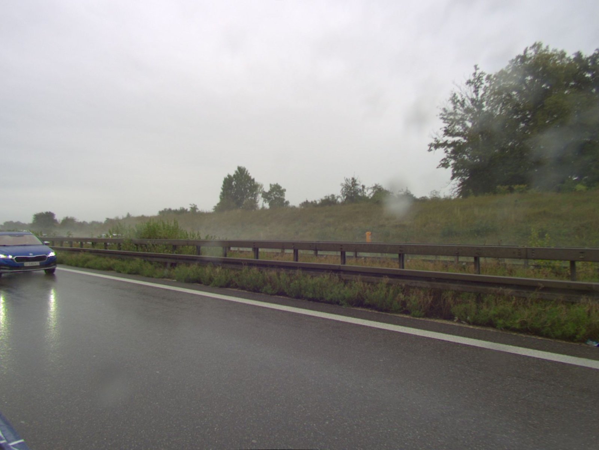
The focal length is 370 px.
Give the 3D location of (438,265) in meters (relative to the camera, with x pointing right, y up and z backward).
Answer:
(2.91, -0.83, -8.01)

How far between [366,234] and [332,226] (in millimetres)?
10146

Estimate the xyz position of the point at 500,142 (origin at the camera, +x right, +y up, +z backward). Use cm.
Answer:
(2457, 980, -4690)

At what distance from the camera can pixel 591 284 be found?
5237 mm

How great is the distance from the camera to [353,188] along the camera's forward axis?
251ft

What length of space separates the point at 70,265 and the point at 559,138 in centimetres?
4577

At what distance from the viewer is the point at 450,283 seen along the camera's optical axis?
6380mm

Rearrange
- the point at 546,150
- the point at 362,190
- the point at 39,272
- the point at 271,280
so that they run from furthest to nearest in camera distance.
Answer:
the point at 362,190 > the point at 546,150 > the point at 39,272 > the point at 271,280

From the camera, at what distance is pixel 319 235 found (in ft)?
125

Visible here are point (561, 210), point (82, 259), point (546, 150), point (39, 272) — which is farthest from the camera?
point (546, 150)

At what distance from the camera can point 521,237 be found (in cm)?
2731

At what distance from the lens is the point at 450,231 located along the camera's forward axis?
3036 centimetres

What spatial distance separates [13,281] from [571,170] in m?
50.5

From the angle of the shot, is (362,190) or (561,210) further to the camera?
(362,190)

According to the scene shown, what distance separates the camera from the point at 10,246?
41.2 feet

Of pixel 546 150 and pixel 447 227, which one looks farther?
pixel 546 150

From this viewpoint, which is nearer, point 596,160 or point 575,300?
point 575,300

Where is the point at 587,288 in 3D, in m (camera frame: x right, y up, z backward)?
(3.94, -0.85, -5.30)

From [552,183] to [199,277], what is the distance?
43.6 m

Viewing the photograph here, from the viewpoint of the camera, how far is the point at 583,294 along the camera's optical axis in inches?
208

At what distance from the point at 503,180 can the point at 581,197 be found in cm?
1453

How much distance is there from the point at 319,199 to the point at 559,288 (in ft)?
146

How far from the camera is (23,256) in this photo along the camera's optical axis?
12.0 m
